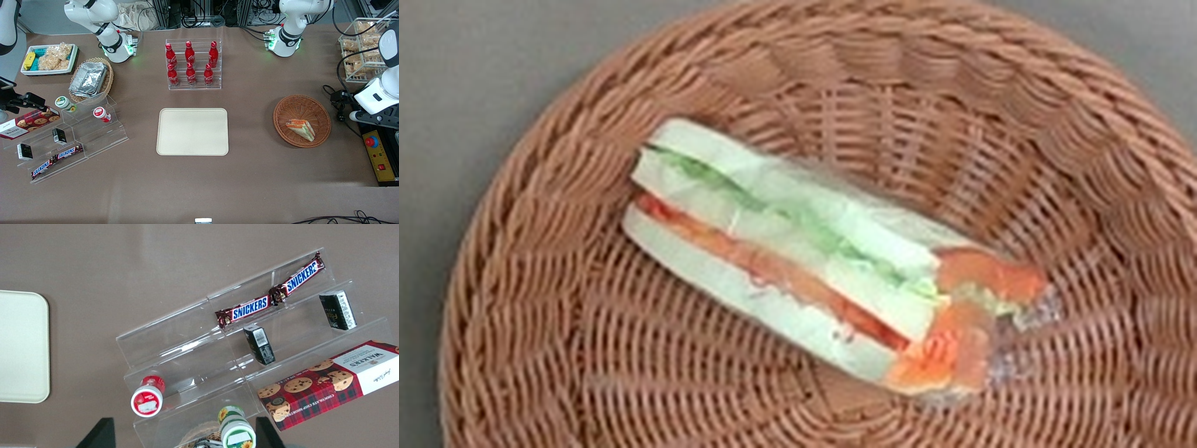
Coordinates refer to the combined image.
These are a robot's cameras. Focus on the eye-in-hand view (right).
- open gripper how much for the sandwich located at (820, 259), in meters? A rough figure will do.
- 0.05 m
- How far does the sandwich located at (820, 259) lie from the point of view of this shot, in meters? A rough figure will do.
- 0.43 m
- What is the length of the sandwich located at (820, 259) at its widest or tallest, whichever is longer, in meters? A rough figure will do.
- 0.14 m
